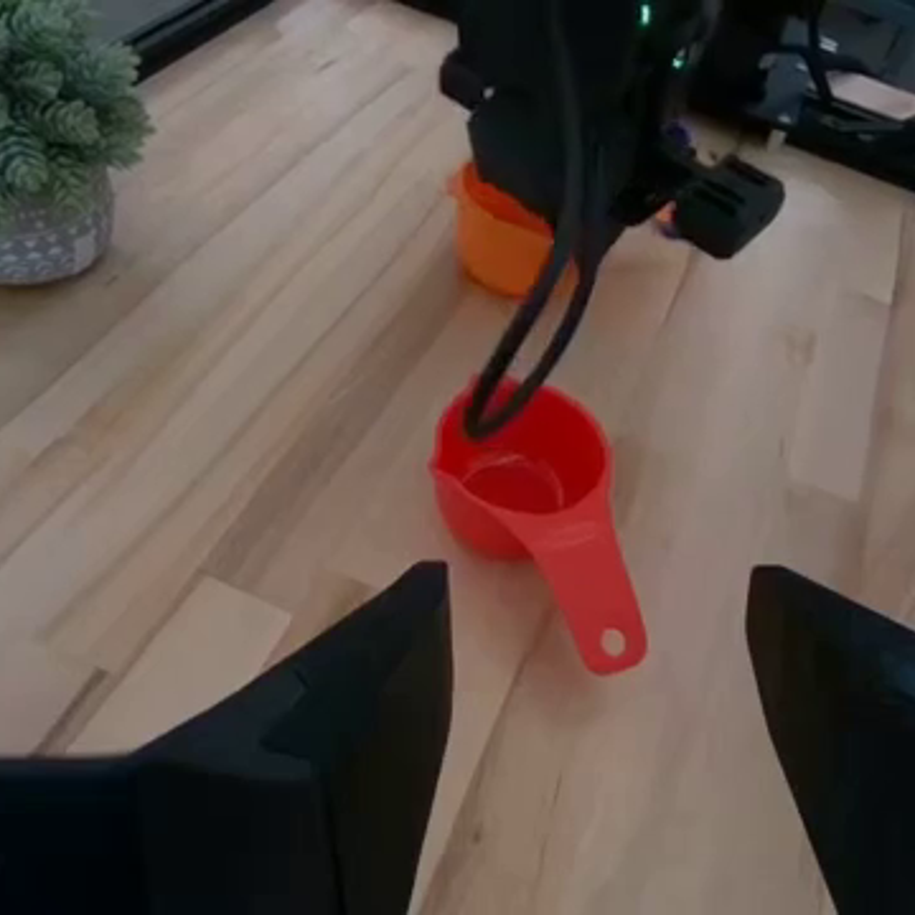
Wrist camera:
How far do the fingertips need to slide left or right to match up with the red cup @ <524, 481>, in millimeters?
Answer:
That's 18mm left.
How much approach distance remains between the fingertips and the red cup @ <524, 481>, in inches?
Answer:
It's 11.0in.
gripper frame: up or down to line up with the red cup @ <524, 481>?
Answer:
Move the gripper down.
